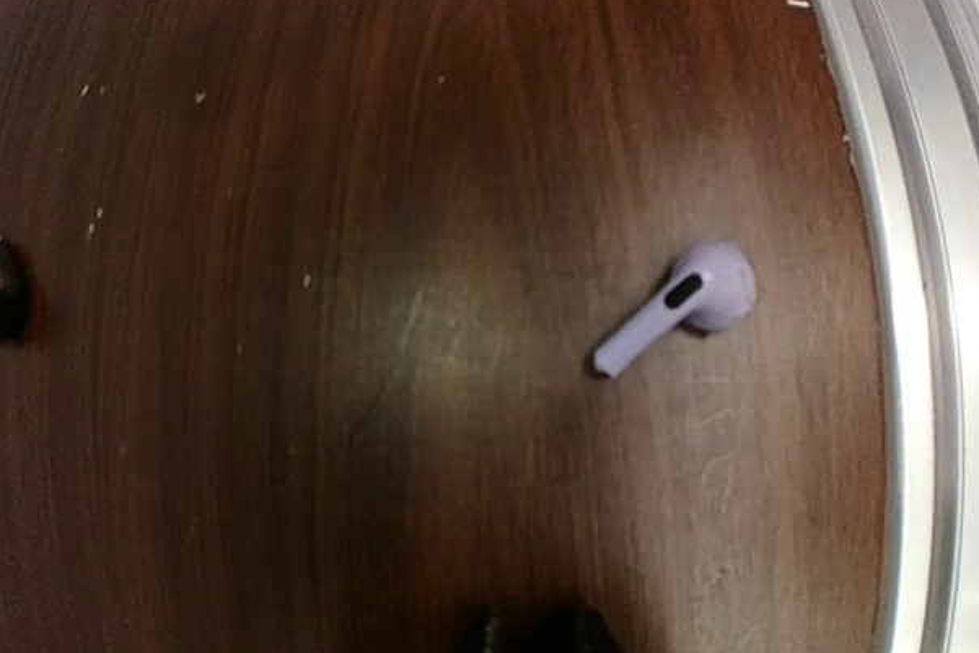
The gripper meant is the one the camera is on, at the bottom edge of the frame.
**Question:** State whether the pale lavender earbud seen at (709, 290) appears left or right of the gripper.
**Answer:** right

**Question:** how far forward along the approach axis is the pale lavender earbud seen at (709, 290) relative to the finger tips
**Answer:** 1.0 in

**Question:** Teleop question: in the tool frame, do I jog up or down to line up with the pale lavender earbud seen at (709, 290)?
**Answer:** up

